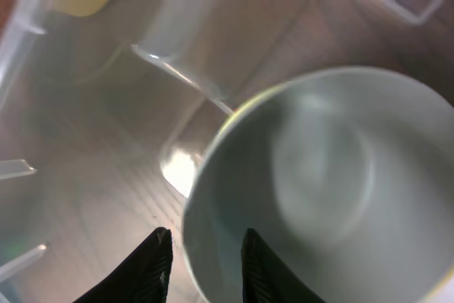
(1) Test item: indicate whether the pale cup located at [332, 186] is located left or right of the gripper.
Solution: Right
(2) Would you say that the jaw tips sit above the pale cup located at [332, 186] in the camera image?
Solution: No
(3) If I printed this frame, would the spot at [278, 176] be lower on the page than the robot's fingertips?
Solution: No
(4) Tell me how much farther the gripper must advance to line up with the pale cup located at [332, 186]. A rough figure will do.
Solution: Around 0.07 m
